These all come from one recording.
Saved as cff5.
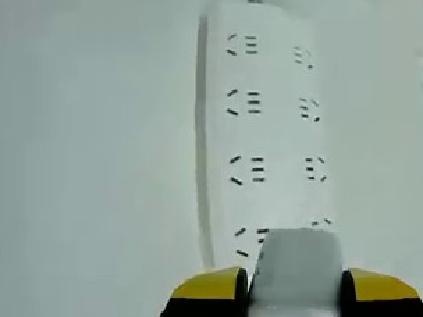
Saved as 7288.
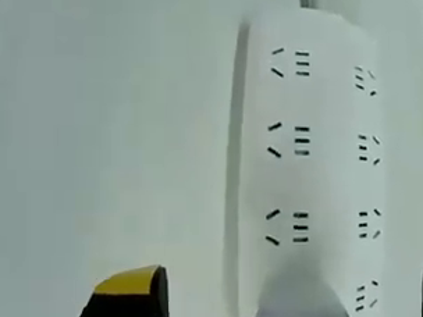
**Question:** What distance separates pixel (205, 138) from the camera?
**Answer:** 17cm

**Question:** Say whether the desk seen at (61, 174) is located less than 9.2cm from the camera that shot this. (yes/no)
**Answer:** no

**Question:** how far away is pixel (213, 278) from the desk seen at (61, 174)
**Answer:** 11cm

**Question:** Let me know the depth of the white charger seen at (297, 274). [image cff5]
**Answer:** 10cm

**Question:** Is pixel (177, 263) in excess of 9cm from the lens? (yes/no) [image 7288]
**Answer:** yes

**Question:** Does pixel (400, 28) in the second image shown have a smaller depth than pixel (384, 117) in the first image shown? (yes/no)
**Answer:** yes

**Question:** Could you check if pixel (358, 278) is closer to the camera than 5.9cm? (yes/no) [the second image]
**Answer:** no

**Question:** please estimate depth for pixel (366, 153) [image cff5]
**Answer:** 25cm

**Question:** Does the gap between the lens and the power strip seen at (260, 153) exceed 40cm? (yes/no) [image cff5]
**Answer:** no

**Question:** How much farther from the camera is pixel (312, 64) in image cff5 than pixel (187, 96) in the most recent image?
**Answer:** 4cm

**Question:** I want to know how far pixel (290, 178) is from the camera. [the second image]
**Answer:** 15cm

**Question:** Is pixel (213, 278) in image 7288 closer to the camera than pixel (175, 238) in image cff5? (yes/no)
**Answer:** yes

